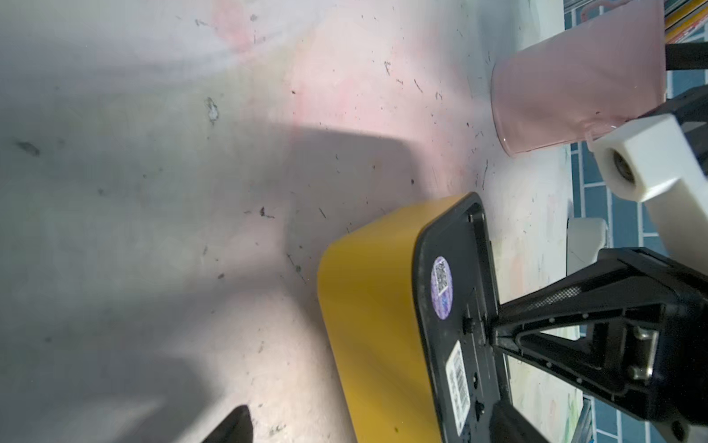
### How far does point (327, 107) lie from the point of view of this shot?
Approximately 139 mm.

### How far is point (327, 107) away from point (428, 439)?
Approximately 129 mm.

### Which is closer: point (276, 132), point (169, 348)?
Point (169, 348).

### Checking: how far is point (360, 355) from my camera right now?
Approximately 106 mm.

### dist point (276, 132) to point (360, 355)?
Approximately 86 mm.

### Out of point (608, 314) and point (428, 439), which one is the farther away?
Point (608, 314).

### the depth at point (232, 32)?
Approximately 112 mm.

